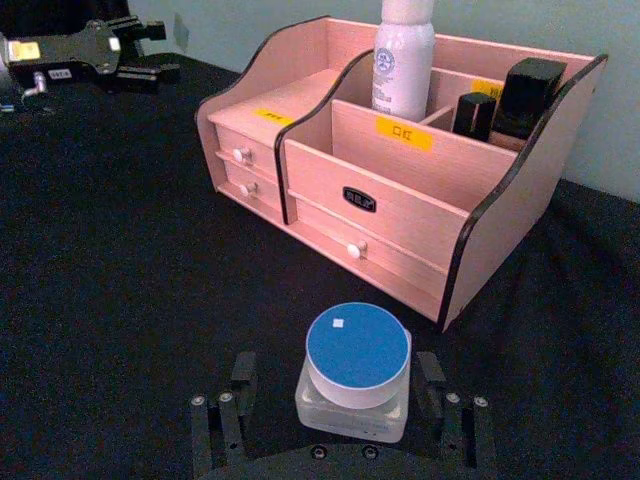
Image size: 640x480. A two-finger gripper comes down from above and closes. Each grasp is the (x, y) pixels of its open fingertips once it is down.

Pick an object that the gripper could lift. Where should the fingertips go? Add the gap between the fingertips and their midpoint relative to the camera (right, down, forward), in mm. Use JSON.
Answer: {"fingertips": [[285, 371], [427, 376]], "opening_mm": 79, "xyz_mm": [21, 75, 221]}

